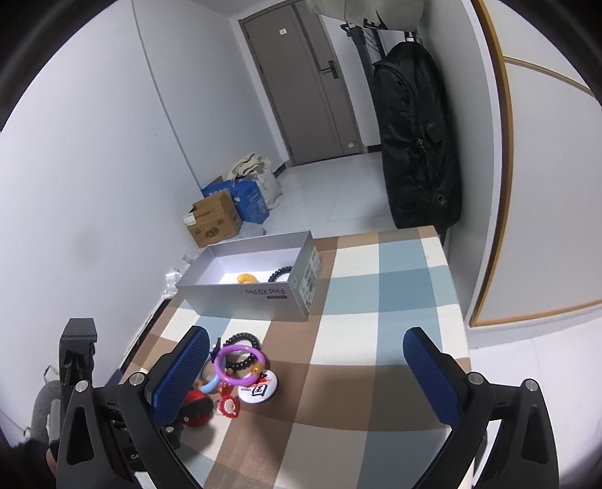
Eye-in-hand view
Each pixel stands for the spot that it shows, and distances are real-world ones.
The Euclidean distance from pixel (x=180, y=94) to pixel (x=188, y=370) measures 172.4 cm.
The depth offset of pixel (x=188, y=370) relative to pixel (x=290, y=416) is -9.2 cm.
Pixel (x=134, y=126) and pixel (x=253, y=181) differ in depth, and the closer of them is pixel (x=134, y=126).
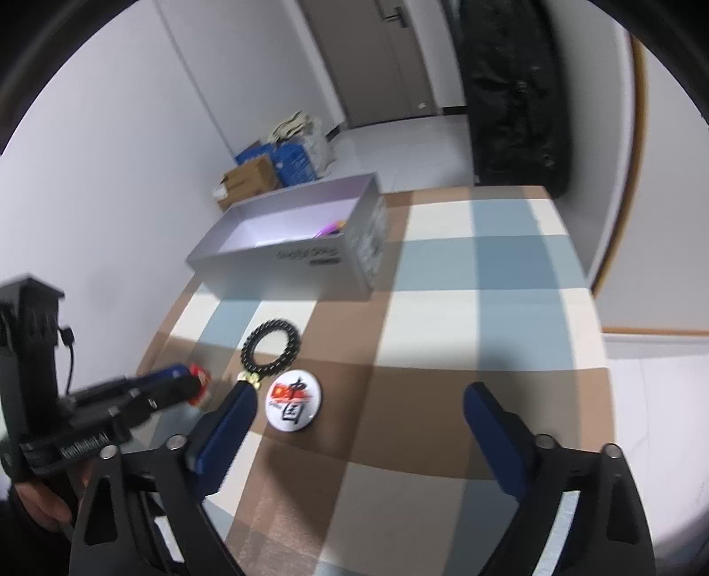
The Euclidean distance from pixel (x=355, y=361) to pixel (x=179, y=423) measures 16.7 cm.
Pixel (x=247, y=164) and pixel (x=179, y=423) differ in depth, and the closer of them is pixel (x=179, y=423).
